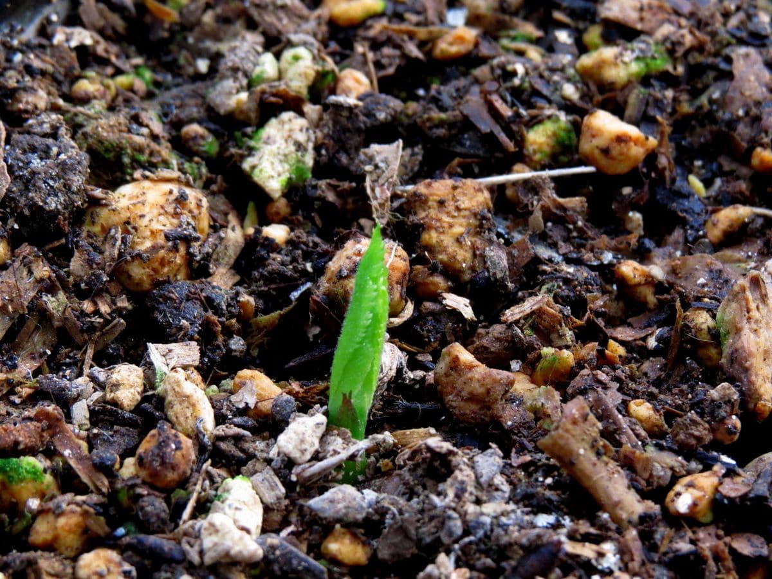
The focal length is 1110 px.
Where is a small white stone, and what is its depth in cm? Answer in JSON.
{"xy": [240, 505], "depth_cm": 11.6}
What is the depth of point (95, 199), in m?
0.143
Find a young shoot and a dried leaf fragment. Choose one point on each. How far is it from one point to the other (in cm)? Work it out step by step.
Young shoot: at (361, 342), depth ≈ 12.1 cm
Dried leaf fragment: at (595, 466), depth ≈ 11.7 cm
Gap across the image ≈ 2.8 cm
Depth gap = 12.1 − 11.7 = 0.4 cm
Total distance = √(gap across the image² + depth gap²) = √(2.8² + 0.4²) = 2.8 cm
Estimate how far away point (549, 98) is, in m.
0.168
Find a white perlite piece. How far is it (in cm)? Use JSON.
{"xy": [282, 154], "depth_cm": 15.9}
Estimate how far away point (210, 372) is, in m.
0.137
